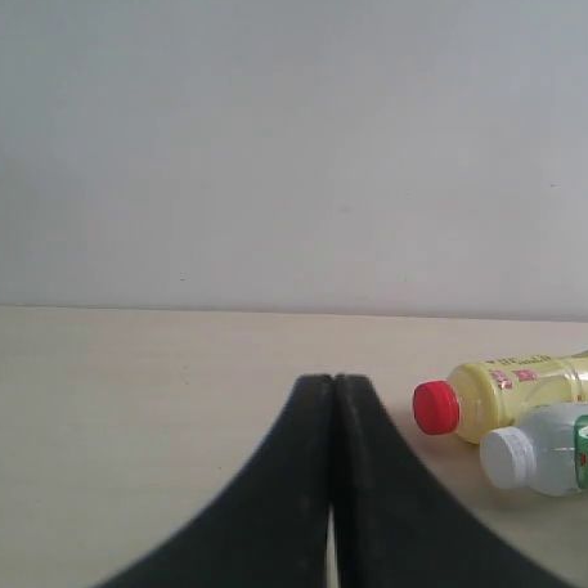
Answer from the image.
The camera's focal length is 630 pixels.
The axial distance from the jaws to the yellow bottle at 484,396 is thirteen inches.
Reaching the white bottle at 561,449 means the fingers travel six inches right, eight inches down and ten inches forward.
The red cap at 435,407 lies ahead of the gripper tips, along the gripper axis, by twelve inches.
